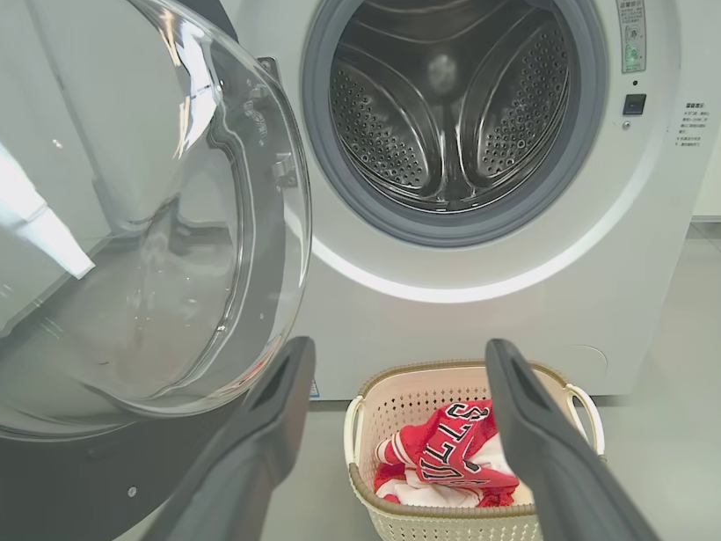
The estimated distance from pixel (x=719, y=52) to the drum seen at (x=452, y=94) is 45.4 centimetres.
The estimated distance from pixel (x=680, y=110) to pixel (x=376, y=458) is 52.5 centimetres.
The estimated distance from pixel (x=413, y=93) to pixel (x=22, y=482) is 75.2 centimetres.
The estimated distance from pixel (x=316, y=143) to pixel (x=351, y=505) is 45.9 centimetres.
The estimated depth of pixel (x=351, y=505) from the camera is 56.8 centimetres.
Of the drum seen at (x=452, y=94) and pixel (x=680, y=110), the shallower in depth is pixel (x=680, y=110).
